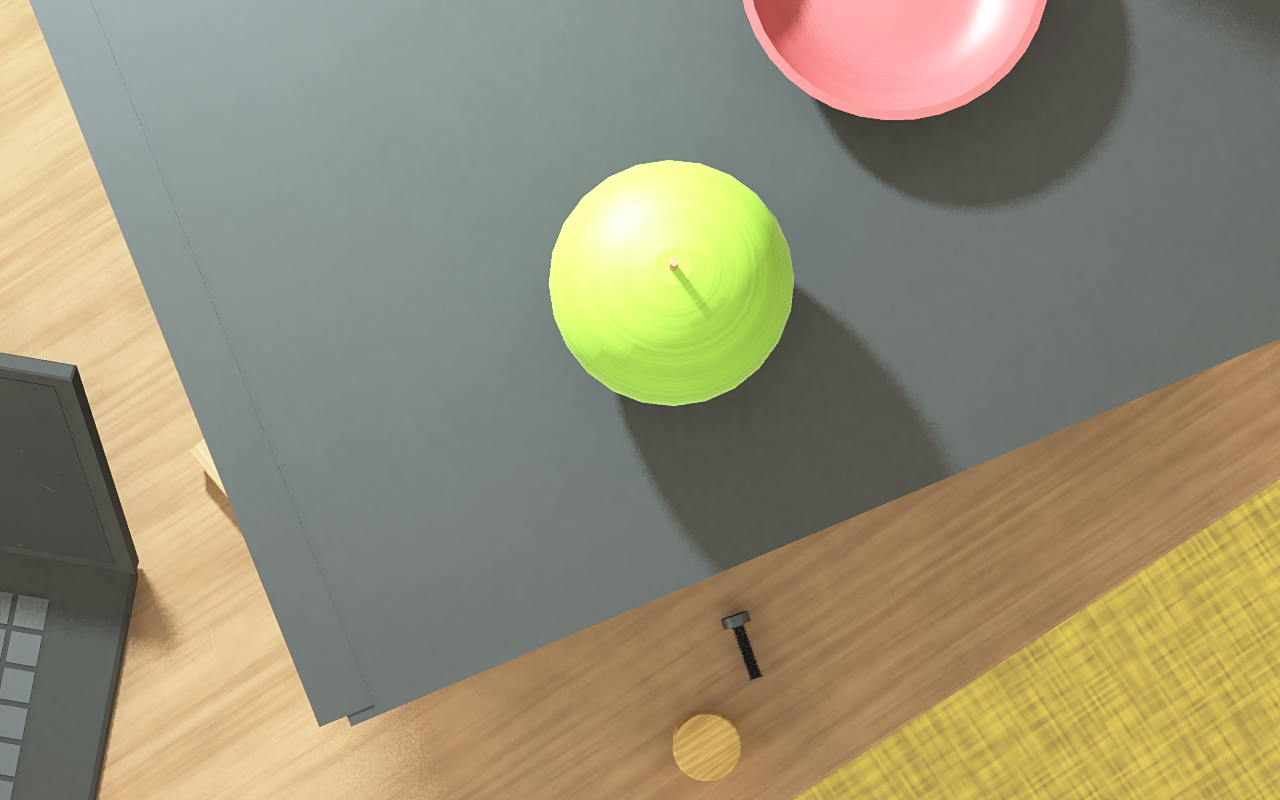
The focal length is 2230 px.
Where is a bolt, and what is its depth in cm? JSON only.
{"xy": [743, 641], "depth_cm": 116.0}
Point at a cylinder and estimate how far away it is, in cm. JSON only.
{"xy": [706, 745], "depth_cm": 113.8}
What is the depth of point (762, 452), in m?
0.681
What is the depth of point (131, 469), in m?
1.177
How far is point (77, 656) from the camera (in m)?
1.156
